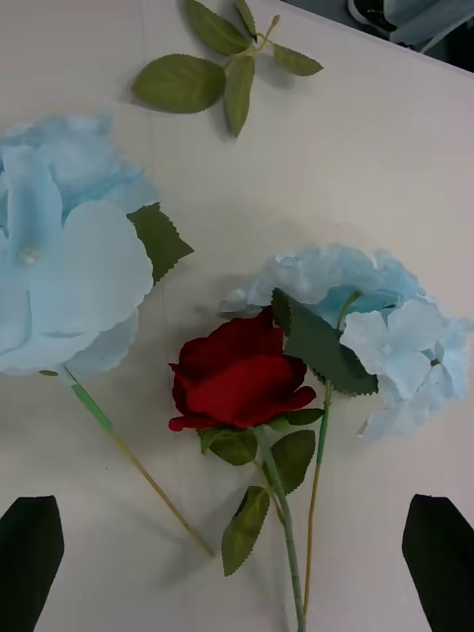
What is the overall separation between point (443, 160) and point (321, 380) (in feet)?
0.946

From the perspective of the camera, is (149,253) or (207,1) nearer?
(149,253)

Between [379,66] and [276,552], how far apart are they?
1.474ft

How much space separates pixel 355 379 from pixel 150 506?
15.4 cm

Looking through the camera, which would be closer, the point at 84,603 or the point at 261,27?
the point at 84,603

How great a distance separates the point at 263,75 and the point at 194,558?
36.9 cm

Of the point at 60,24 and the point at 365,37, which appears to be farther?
the point at 365,37

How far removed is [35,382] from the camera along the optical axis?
0.225 meters

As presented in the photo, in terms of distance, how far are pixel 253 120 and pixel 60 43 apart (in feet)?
0.466

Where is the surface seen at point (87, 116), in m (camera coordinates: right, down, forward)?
(-0.096, -0.130, 0.249)

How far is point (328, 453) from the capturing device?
31.6 centimetres

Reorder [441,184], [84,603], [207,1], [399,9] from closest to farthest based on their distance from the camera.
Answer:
[84,603], [207,1], [441,184], [399,9]

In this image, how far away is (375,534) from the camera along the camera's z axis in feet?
1.091

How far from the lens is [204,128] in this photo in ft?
0.943

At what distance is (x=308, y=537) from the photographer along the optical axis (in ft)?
0.979

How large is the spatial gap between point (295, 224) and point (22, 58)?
8.48 inches

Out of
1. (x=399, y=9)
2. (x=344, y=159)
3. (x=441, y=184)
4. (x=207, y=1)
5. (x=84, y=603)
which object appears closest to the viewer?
(x=84, y=603)

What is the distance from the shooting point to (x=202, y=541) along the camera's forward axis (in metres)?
0.263

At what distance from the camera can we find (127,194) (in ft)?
0.488

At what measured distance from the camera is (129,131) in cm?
26.2

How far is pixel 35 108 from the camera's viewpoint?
236 mm

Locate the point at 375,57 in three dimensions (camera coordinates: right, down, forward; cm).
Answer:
(13.9, -25.5, 37.8)

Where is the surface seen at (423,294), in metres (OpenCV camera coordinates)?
(0.125, -0.014, 0.256)
